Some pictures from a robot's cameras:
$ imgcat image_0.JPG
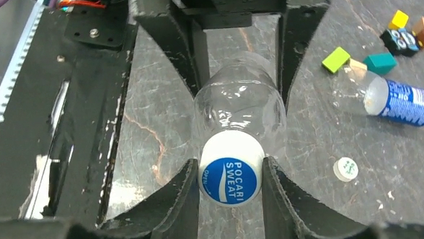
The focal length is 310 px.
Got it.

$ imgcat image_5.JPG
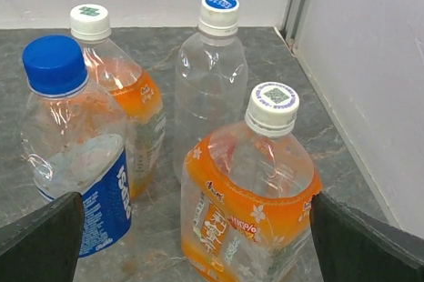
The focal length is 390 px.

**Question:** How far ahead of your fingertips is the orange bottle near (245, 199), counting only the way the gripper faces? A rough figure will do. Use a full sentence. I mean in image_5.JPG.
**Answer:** Along where the gripper points, the separation between its tips and the orange bottle near (245, 199) is 0.06 m.

